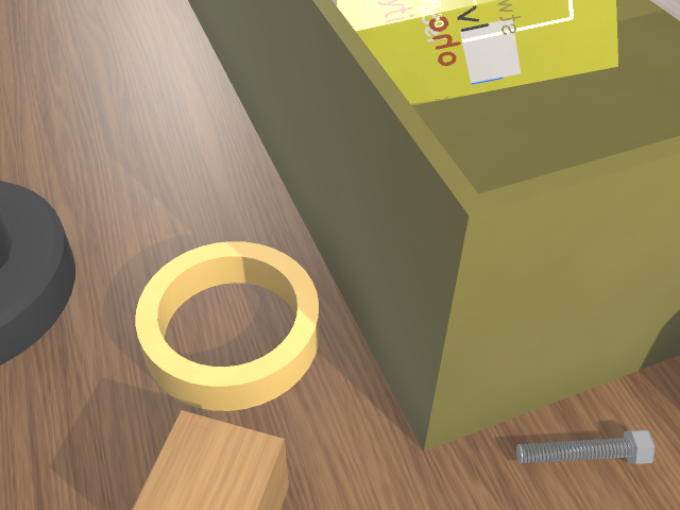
Input: I'd like to know the distance between the bolt @ (x=589, y=449) and the spot at (x=307, y=164). No need to be exact. Spell it out.
Output: twenty-two centimetres
Input: how much farther is the spot at (x=200, y=37) compared to the spot at (x=174, y=448)
No need to be exact. Spell it out.
Output: thirty centimetres
Input: Would you say the spot at (x=307, y=164) or the bolt @ (x=589, y=449) is farther from the camera?
Output: the spot at (x=307, y=164)
